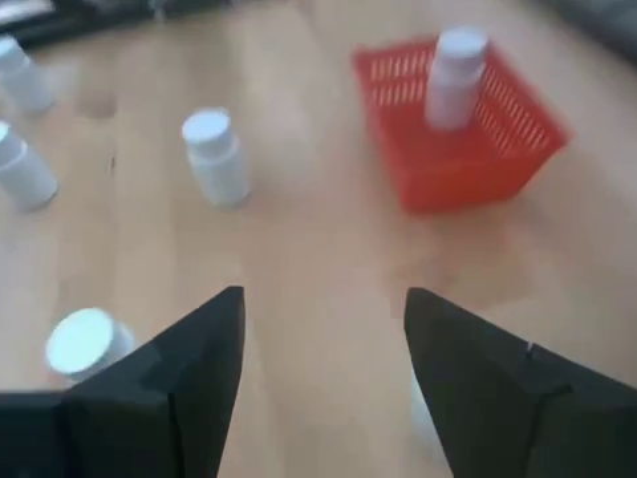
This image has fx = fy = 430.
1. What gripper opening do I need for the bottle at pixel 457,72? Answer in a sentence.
To grasp the bottle at pixel 457,72, the gripper must open about 1.6 in.
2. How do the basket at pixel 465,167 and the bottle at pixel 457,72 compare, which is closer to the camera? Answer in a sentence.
Between the basket at pixel 465,167 and the bottle at pixel 457,72, the one that comes first in depth is the basket.
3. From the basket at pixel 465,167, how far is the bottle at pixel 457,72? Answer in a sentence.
The actual distance between the basket at pixel 465,167 and the bottle at pixel 457,72 is close to 4.0 in.
